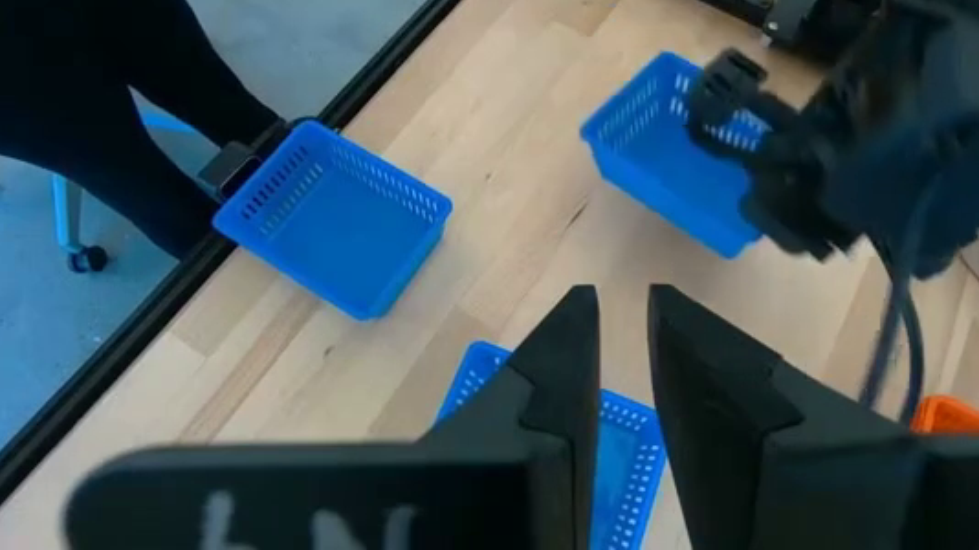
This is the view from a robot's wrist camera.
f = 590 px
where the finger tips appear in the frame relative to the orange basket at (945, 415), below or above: above
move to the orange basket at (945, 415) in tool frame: right: 9.9 in, then down: 8.7 in, then forward: 9.6 in
